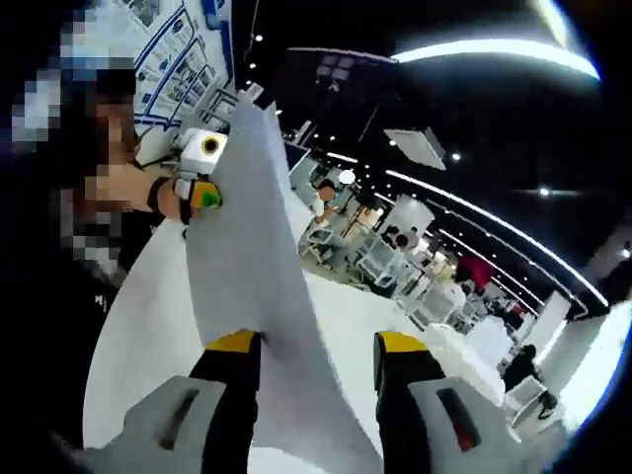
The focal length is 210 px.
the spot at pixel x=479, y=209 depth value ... 318.2cm.
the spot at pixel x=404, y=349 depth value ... 8.3cm.
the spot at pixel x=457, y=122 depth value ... 192.4cm.
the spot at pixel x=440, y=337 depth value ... 54.9cm.
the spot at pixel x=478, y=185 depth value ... 275.1cm.
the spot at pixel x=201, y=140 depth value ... 24.8cm.
